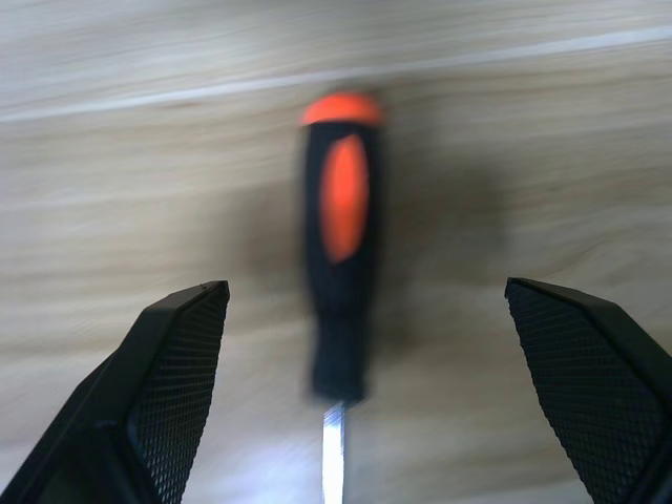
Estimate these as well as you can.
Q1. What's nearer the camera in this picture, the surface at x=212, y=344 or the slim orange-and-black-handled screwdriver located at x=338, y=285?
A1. the surface at x=212, y=344

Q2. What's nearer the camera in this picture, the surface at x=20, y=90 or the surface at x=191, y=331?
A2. the surface at x=191, y=331

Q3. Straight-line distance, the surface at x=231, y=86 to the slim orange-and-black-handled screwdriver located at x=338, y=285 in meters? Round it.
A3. 0.08 m

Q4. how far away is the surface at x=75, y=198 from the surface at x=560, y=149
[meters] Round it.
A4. 0.17 m

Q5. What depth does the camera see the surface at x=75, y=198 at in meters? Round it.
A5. 0.14 m

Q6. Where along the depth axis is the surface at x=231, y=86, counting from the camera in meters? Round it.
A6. 0.14 m

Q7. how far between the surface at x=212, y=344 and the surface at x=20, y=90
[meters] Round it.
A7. 0.13 m

